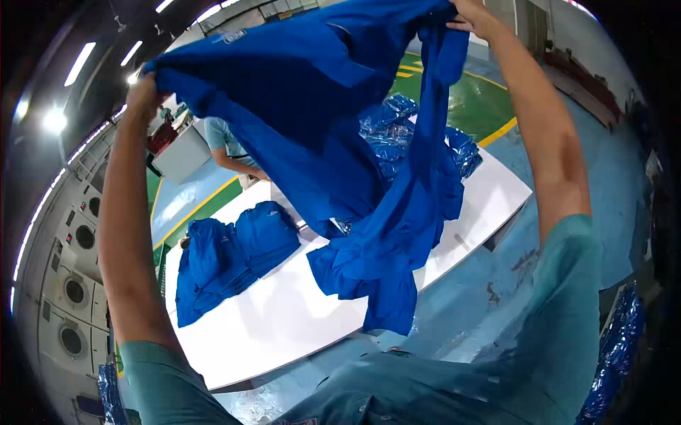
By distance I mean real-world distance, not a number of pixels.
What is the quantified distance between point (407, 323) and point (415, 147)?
27.23 inches

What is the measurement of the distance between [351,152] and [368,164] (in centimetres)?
6.9

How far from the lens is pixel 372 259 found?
789 mm

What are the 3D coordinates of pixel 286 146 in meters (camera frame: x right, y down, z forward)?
(-0.132, -0.216, 0.523)

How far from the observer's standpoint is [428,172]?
1.784 feet

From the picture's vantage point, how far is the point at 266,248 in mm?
982

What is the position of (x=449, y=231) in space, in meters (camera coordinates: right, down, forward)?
(0.514, 0.007, 0.911)

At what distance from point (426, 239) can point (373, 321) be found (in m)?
0.423

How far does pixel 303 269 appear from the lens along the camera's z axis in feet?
3.335

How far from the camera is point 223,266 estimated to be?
0.911m

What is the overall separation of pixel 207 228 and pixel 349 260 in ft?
2.379

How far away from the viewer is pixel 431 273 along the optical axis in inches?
32.85

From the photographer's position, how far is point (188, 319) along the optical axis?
108.8 cm

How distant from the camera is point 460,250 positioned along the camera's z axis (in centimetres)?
84.1

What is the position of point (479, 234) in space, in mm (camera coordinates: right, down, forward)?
(661, 20, 855)

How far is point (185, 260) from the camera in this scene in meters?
1.046
